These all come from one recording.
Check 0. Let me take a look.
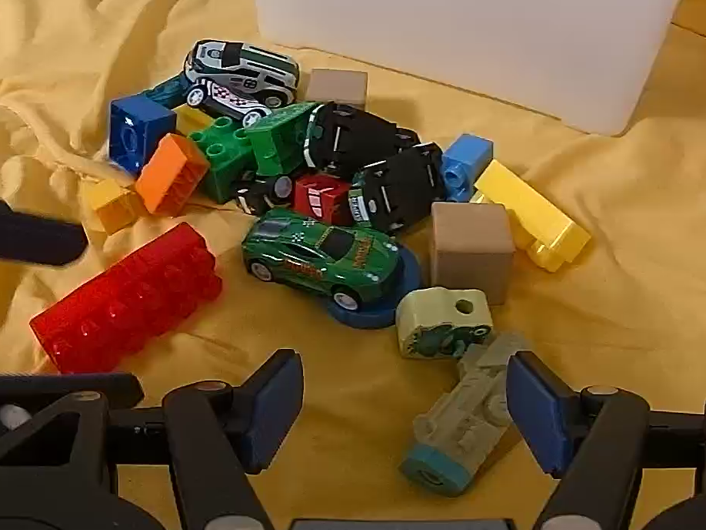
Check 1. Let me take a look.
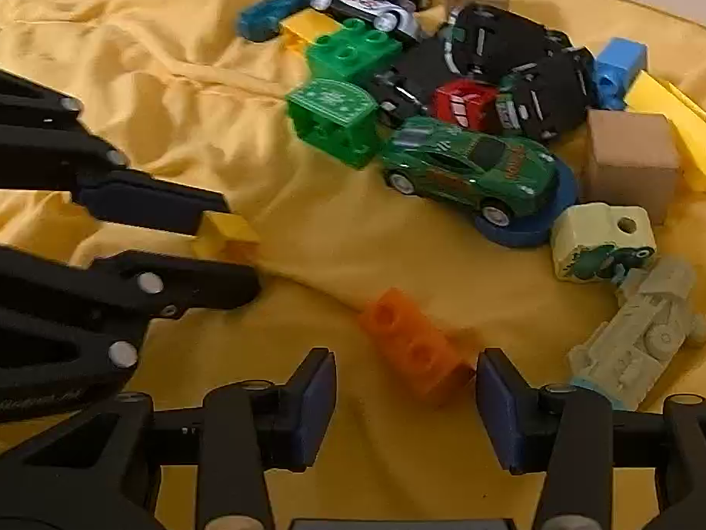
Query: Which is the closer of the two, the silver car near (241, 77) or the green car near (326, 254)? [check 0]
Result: The green car
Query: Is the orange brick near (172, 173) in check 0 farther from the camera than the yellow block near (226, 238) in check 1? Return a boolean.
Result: True
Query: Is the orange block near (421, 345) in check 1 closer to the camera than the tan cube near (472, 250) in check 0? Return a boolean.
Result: True
